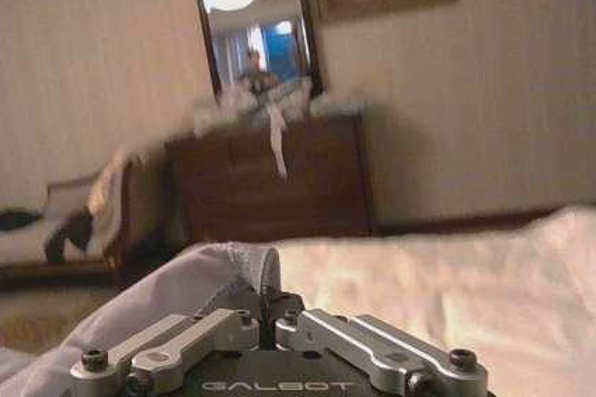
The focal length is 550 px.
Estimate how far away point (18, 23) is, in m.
4.03
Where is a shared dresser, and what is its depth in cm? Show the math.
Position in the image: (233, 192)
Endpoints: (179, 192), (367, 173)
Span in the image = sqrt((367 - 179)^2 + (192 - 173)^2) = 189 px
Actual span: about 113.8 cm
Depth = focal length * actual span / span in the image = 550 * 113.8 / 189 = 331.2 cm
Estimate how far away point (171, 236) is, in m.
4.02
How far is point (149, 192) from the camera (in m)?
3.46
